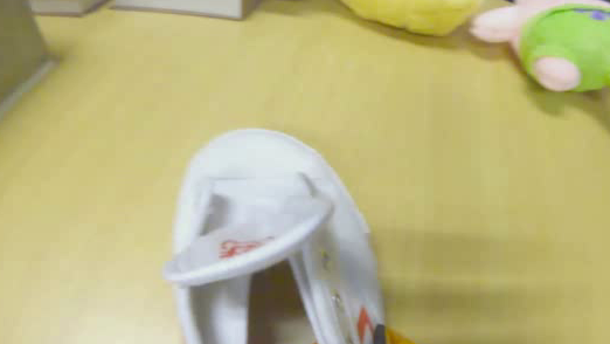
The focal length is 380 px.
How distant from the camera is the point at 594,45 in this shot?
0.254 metres

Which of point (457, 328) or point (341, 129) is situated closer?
point (457, 328)

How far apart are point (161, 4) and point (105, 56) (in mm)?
91

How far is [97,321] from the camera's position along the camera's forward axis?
169 millimetres

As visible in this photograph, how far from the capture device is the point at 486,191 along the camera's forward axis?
23.9 cm

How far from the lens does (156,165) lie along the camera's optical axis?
0.242m

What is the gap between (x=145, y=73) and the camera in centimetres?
30.5

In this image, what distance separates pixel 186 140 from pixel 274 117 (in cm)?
6.6

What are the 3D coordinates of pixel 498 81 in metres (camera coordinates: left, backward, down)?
(-0.186, -0.334, -0.106)

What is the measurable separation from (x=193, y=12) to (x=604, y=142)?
44.0 centimetres

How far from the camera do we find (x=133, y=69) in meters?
0.308

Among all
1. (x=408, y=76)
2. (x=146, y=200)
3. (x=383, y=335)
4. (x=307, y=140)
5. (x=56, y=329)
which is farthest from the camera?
(x=408, y=76)

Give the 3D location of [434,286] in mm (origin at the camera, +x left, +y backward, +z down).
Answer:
(-69, -192, 72)

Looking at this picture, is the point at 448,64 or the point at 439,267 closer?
the point at 439,267

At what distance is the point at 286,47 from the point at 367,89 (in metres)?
0.096

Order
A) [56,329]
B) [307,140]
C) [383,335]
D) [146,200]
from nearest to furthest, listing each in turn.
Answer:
[383,335] < [56,329] < [146,200] < [307,140]

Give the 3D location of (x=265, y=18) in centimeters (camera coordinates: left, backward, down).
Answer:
(4.7, -37.6, -18.6)

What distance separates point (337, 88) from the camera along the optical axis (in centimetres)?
30.6

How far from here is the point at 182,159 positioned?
0.246 metres

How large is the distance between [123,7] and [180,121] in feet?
0.729

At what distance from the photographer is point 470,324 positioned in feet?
0.576

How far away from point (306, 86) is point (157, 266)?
0.640 feet

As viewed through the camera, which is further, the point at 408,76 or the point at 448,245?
the point at 408,76
